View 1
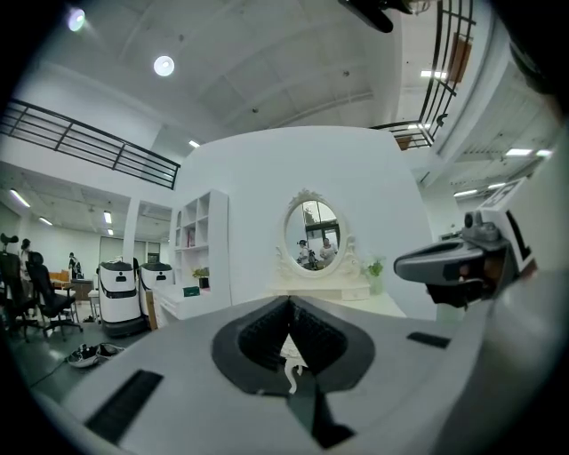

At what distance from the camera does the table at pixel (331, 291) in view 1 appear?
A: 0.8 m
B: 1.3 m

A

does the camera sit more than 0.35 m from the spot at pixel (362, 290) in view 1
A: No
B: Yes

B

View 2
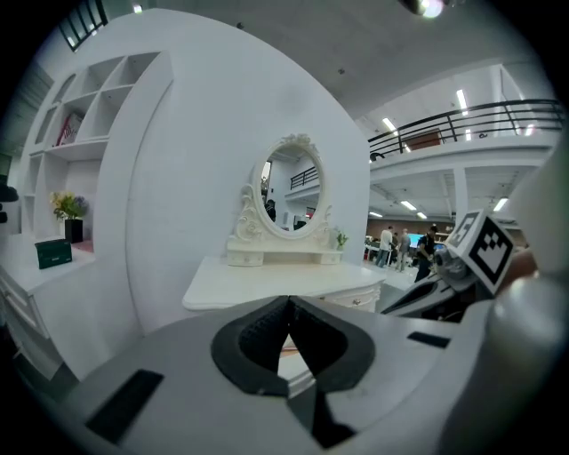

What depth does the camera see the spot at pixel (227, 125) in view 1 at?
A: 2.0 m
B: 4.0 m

B

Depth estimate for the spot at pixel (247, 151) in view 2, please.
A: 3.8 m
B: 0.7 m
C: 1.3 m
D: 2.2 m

B

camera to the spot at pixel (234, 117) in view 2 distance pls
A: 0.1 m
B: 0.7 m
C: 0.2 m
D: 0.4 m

B

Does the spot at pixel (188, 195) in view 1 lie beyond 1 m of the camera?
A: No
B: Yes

B

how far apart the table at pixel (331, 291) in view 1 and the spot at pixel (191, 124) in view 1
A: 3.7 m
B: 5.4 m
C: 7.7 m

B

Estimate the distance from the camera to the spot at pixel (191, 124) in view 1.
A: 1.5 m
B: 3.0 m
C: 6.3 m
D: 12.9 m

B

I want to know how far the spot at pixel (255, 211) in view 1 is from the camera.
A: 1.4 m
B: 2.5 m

A

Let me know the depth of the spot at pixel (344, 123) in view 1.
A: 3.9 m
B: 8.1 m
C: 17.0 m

A

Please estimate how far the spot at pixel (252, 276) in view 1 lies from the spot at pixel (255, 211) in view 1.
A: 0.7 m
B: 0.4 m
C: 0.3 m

A

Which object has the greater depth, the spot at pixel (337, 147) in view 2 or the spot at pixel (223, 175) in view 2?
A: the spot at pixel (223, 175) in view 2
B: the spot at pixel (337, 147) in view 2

B

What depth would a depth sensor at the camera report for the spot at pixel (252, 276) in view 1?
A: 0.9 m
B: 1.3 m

B

